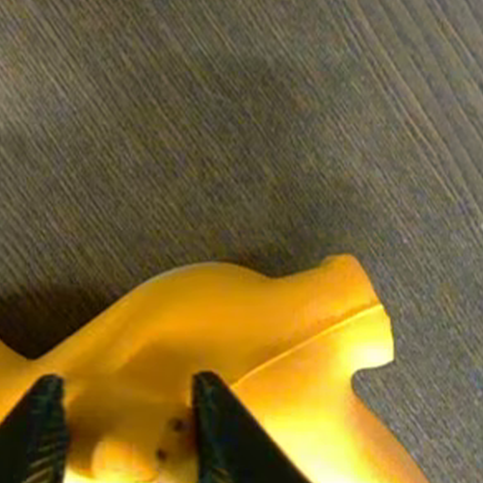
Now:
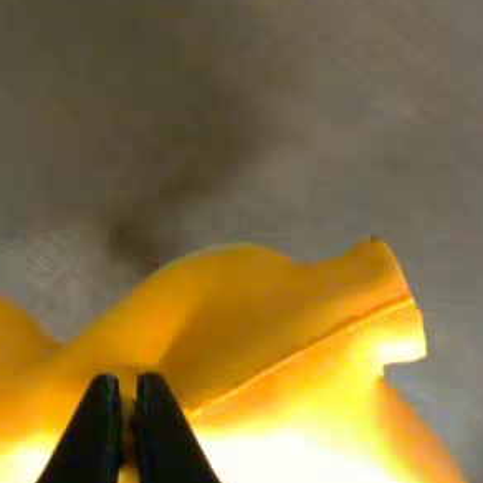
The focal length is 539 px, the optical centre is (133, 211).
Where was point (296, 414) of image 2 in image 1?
moved
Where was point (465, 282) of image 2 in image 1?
out of view
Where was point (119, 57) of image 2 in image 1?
[209, 76]
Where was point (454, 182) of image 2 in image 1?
out of view
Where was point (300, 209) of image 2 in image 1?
hidden
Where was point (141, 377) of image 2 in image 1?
on the gripper
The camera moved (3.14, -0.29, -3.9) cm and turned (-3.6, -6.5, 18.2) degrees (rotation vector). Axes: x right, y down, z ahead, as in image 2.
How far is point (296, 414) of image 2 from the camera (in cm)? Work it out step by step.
Same point in image 1: it moved, so can't triangulate
Estimated depth ~ 9.2 cm
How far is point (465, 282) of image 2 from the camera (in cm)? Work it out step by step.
Same point in image 1: out of view, so can't triangulate
Estimated depth ~ 20.9 cm
